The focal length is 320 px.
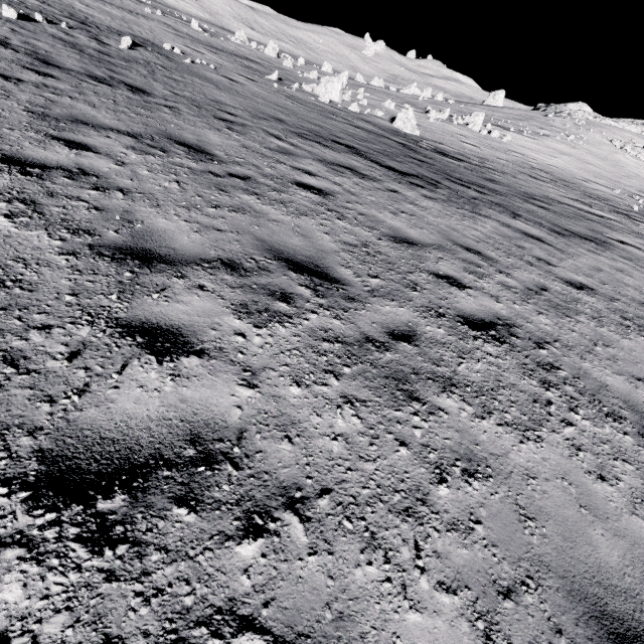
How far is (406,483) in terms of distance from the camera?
2.14m

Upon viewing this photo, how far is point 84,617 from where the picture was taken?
4.21ft

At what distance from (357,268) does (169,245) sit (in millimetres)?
2279

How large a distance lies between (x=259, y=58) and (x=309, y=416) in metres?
36.0

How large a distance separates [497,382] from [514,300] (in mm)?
2389

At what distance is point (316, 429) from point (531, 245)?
8.50m

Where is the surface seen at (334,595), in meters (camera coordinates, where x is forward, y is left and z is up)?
(1.58, -0.06, -1.34)

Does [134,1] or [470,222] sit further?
[134,1]

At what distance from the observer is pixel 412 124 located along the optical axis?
20531 millimetres

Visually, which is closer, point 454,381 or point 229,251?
point 454,381

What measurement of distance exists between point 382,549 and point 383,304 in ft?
8.29

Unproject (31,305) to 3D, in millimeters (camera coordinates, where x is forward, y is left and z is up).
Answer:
(2320, 2092, 120)

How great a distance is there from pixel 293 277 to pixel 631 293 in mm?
8591

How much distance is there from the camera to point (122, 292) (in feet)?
8.81

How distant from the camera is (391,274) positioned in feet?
14.7

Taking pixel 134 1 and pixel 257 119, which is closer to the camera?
pixel 257 119

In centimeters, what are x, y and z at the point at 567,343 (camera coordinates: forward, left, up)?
(448, -341, -30)

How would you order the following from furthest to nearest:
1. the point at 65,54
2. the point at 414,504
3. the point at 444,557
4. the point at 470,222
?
1. the point at 65,54
2. the point at 470,222
3. the point at 414,504
4. the point at 444,557

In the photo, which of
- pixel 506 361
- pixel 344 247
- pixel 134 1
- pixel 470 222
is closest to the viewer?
pixel 506 361

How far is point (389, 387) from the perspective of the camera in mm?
2777

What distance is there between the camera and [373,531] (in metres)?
1.85

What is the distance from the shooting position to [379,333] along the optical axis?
11.0 feet

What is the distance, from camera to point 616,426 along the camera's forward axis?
3350 mm
